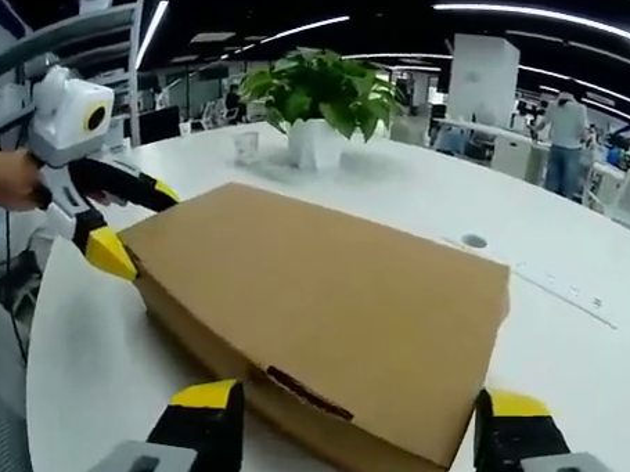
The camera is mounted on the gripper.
[request] How far off is point <465, 75> from whoever took this picture?
1) 408.5 centimeters 2) 195.1 centimeters
[reply] 1)
[request] What's the range from the camera to point <391, 258>?
1) 2.1 centimeters 2) 8.6 centimeters 3) 4.2 centimeters 4) 17.4 centimeters
[reply] 4)
[request] Tell me the distance between the camera and point <245, 134>.
1) 76.6 centimeters 2) 145.6 centimeters
[reply] 1)
[request] Between point <539, 359> and point <561, 72>, which is nearer the lens?
1) point <561, 72> 2) point <539, 359>
[reply] 2)
[request] Point <130, 296> vs point <353, 180>: is the first one nearer the camera?
1) Yes 2) No
[reply] 1)
[request] How far apart are point <245, 134> and point <391, 258> in real space, point to point?
1) 32.2 centimeters 2) 14.7 centimeters 3) 154.1 centimeters 4) 70.4 centimeters
[reply] 4)
